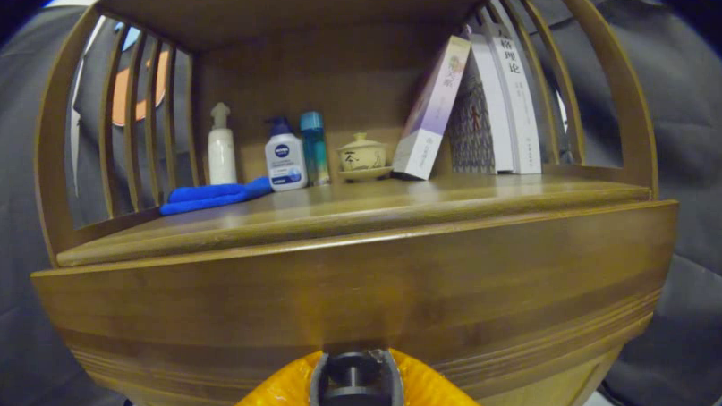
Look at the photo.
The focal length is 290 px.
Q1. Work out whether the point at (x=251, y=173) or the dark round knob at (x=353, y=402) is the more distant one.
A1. the point at (x=251, y=173)

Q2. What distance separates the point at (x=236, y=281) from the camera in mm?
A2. 124 millimeters

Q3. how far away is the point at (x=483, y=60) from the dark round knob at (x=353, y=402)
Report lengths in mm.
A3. 412 millimeters

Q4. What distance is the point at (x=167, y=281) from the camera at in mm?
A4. 122 millimeters

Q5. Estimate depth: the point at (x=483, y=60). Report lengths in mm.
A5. 306 millimeters

